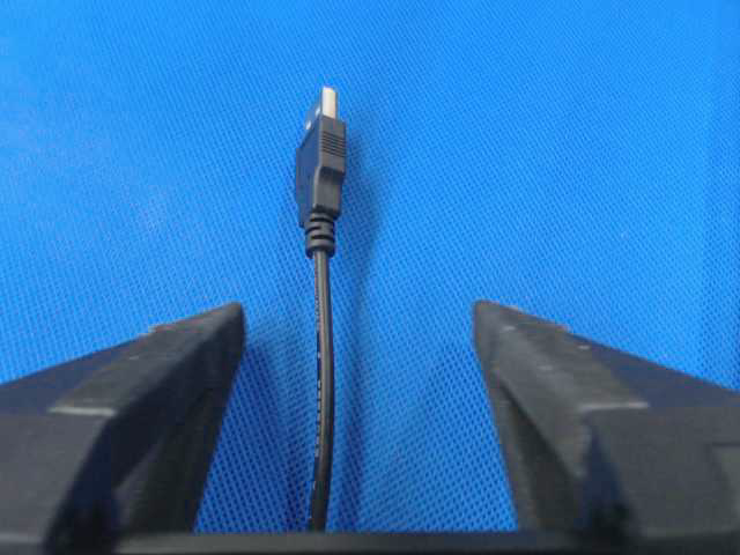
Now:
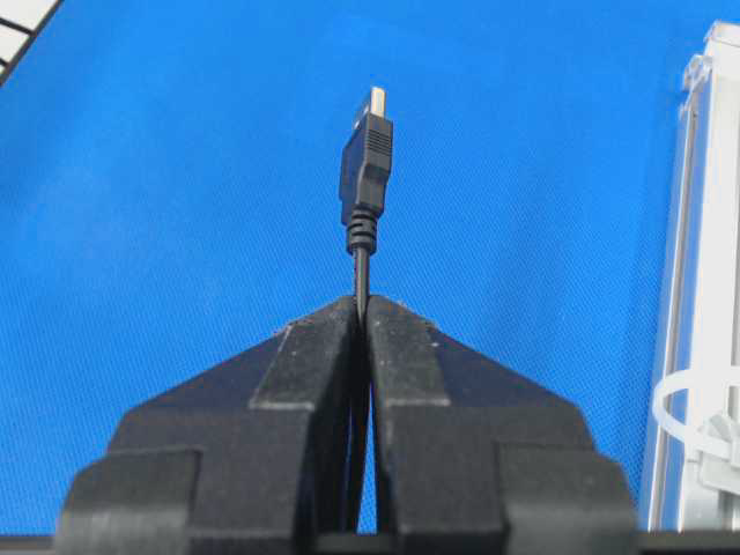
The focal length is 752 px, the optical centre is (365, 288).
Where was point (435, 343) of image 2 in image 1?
on the gripper
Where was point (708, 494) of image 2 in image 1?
out of view
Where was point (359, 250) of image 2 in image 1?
moved
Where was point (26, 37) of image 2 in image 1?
out of view
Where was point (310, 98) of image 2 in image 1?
out of view
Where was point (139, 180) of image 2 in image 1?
[59, 59]
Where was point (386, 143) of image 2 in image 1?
moved
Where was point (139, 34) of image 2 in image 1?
out of view
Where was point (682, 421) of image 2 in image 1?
out of view
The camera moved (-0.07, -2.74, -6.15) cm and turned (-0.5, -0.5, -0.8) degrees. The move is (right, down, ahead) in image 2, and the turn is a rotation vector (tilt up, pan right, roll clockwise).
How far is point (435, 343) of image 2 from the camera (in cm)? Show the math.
Match in image 1: it moves with the camera, so can't triangulate
Depth: about 11.6 cm
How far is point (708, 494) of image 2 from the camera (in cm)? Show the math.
Match in image 1: out of view, so can't triangulate
Depth: about 19.8 cm
